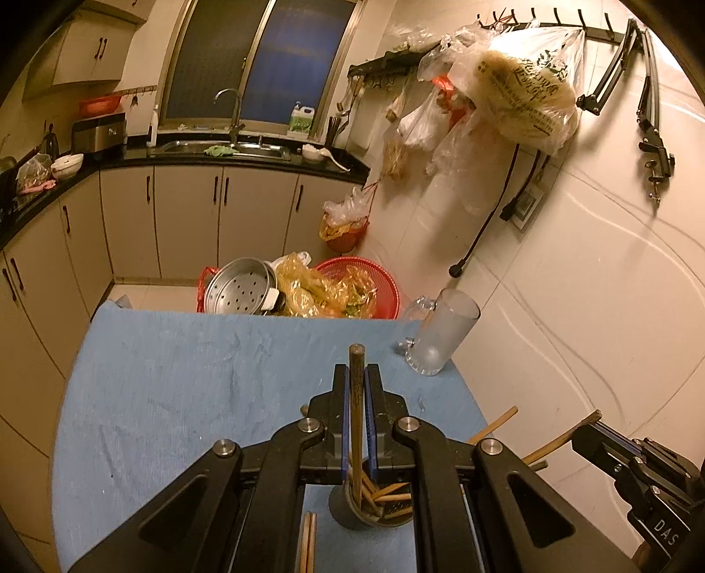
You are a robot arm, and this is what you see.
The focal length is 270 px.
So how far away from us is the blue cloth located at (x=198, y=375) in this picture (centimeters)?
Estimated at 33.7 cm.
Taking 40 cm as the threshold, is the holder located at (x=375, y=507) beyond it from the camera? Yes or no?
no
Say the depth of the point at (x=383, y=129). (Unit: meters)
The depth is 1.082 m.
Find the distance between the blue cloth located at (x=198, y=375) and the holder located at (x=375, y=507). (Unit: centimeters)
Best guess: 29.2 cm.
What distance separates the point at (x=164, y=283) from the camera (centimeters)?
The depth is 133.1 cm.
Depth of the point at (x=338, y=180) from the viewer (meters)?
1.232 m from the camera.
